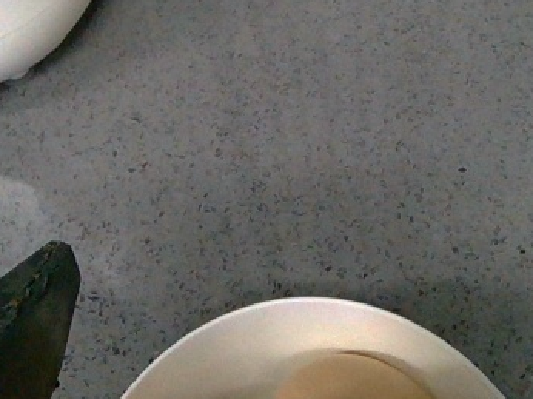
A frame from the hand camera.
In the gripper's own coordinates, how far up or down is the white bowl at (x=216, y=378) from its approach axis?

Down by 0.084 m.

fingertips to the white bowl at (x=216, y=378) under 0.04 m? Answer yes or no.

No.

